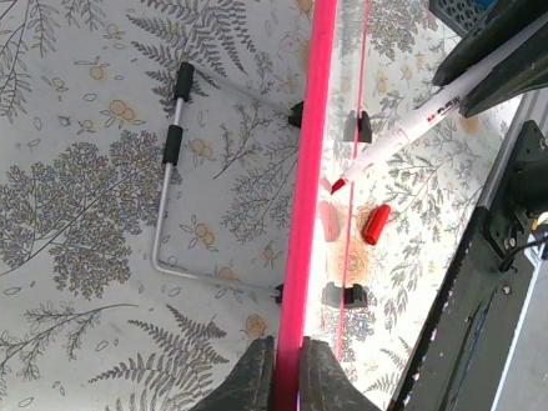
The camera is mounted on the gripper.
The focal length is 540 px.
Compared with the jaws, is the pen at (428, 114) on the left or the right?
From what I can see, right.

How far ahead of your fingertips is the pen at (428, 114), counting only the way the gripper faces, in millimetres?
98 millimetres from the fingertips.

